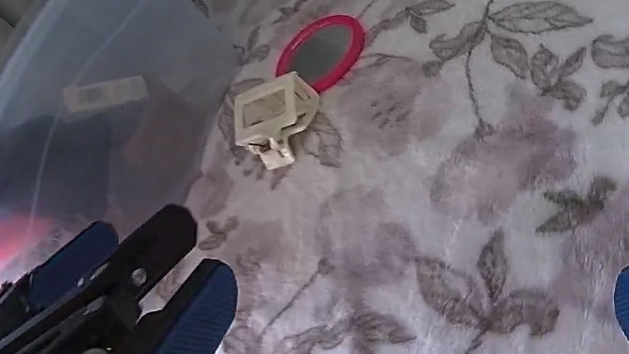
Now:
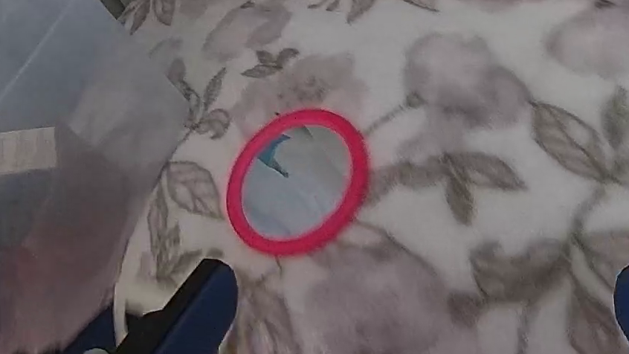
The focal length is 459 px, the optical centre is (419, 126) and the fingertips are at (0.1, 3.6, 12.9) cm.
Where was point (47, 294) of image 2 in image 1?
[146, 176]
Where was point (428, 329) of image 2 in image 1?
[412, 86]
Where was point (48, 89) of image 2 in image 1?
[137, 47]
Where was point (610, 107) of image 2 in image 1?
out of view
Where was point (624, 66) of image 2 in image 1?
out of view
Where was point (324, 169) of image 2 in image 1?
[335, 42]
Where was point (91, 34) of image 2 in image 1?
[168, 4]
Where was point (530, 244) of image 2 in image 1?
[462, 27]
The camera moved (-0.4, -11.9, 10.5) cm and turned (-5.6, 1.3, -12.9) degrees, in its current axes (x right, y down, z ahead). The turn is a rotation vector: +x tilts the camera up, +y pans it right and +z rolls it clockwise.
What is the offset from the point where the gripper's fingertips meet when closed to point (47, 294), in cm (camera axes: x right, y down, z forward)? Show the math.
Same point in image 1: (146, 176)
Lens distortion: too large to triangulate
Depth by eye ≈ 16.1 cm
Right of the camera ≈ -18.7 cm
Down from the camera ≈ 8.4 cm
From the fingertips = (right, down, depth) − fingertips = (-18.7, 8.4, 16.1) − (0.1, 3.6, 12.9) = (-18.8, 4.8, 3.2) cm
Between the fingers? no
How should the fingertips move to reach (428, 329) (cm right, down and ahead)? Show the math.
Same point in image 1: (412, 86)
Lens distortion: noticeable, but triangulation still works here
Without the rotation = (412, 86) rotated by (5.6, -1.3, 12.9) degrees = (416, 39)
Disparity in y = 39 − 329 = -290 px
Pixels from centre = 39 − 126 = -87 px
Depth = (focal length × move down − pixels from centre × move ahead) ÷ disparity = (459 × (-11.9) − (-87) × 10.5) ÷ (-290) = (-5462.1 − (-913.5)) ÷ (-290) = -4548.6 ÷ (-290) = 15.7 cm
Right of the camera ≈ 0.3 cm
Down from the camera ≈ 7.4 cm
From the fingertips = (right, down, depth) − fingertips = (0.3, 7.4, 15.7) − (0.1, 3.6, 12.9) = (0.2, 3.8, 2.8) cm
Between the fingers? no
